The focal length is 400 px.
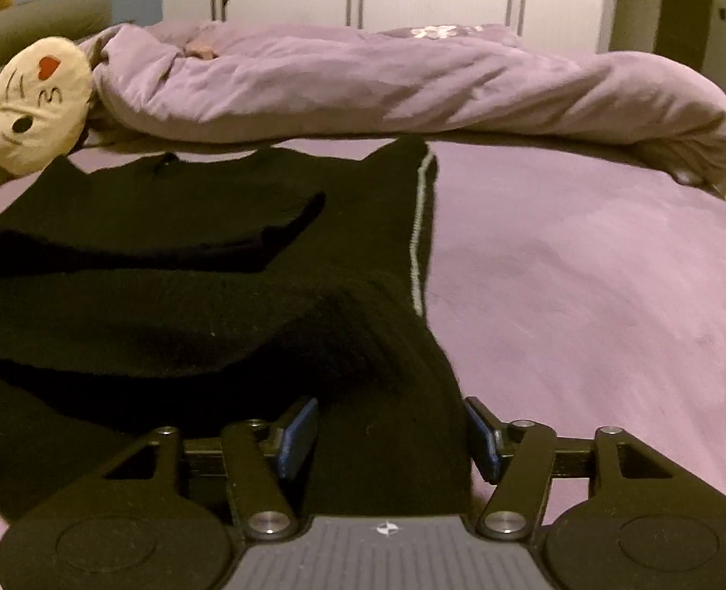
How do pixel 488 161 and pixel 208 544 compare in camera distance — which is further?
pixel 488 161

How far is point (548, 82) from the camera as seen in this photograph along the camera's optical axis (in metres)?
0.445

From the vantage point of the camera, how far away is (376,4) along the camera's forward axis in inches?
63.89

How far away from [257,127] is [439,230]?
33.4 centimetres

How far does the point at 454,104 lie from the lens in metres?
0.473

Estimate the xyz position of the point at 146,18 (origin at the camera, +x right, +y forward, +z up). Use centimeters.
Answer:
(-131.3, 169.3, 164.8)

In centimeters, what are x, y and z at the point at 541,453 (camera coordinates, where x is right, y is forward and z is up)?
(3.8, 7.6, -3.4)

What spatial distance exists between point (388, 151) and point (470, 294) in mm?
146

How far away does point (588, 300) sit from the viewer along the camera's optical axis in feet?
0.780

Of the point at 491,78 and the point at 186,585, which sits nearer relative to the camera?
the point at 186,585

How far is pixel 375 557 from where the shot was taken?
0.158 ft

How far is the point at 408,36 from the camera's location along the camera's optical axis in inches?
42.36

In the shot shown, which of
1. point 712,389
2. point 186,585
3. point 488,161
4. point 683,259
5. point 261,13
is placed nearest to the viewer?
point 186,585

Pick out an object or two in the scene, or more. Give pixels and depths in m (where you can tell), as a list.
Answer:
- purple bed (623,297): 0.239 m
- black garment (179,292)

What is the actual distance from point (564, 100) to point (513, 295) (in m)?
0.376

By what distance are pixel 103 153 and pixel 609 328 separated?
2.579 ft

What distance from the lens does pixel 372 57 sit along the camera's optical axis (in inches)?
18.67

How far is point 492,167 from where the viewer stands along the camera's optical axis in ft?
1.382
